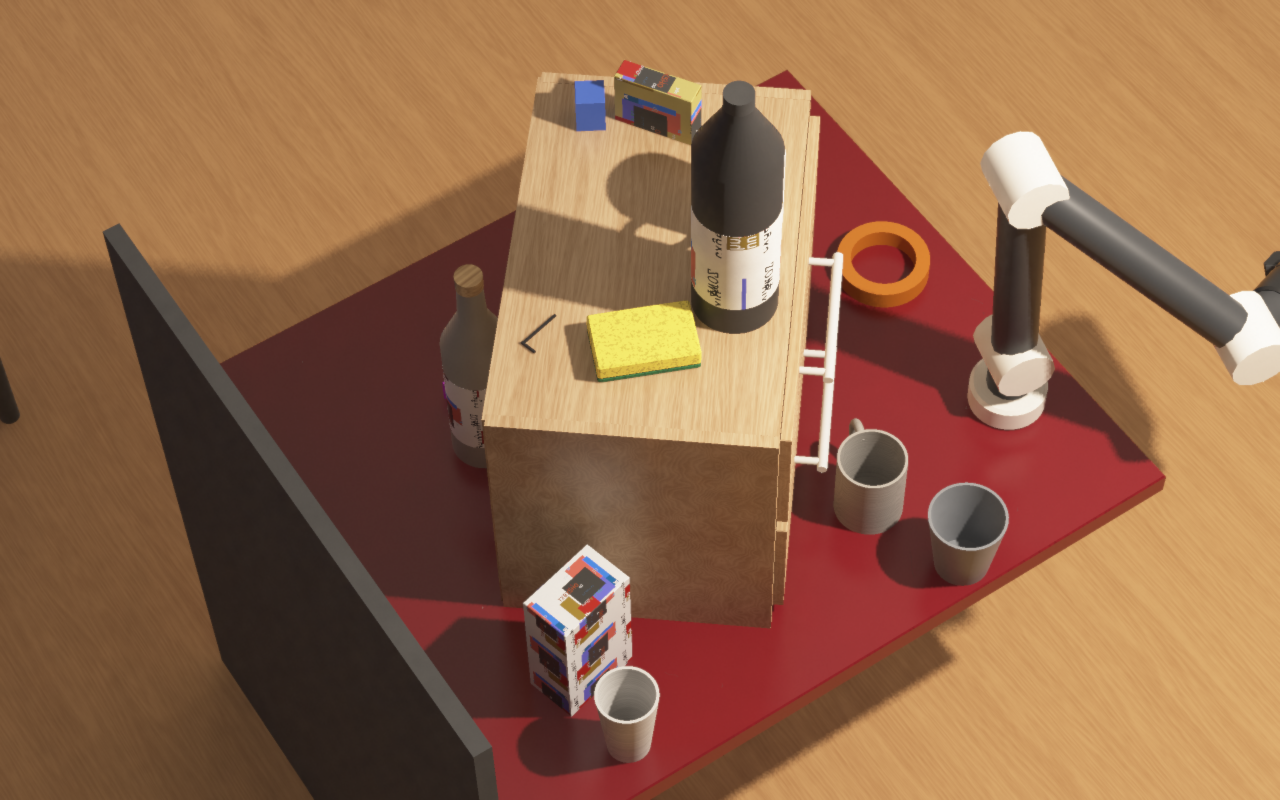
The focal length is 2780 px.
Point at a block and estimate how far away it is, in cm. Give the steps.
Pixel: (590, 105)
Edge pixels: (589, 81), (591, 130)
Span in pixels = sqrt((591 - 589)**2 + (130 - 81)**2) = 49 px
True span ~ 5.2 cm
Depth = focal length * true span / span in pixels = 2780 * 5.2 / 49 = 295.0 cm
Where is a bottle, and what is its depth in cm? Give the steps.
Pixel: (736, 215)
Edge pixels: (691, 207), (782, 207)
Span in pixels = 782 - 691 = 91 px
True span ~ 8.6 cm
Depth = focal length * true span / span in pixels = 2780 * 8.6 / 91 = 262.7 cm
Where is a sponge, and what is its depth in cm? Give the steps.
Pixel: (643, 341)
Edge pixels: (591, 349), (696, 333)
Span in pixels = sqrt((696 - 591)**2 + (349 - 333)**2) = 106 px
True span ~ 10.5 cm
Depth = focal length * true span / span in pixels = 2780 * 10.5 / 106 = 275.4 cm
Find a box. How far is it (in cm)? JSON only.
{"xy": [657, 102], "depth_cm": 287.2}
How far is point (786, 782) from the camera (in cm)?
354.4
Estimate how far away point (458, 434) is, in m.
3.053
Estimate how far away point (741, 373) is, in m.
2.737
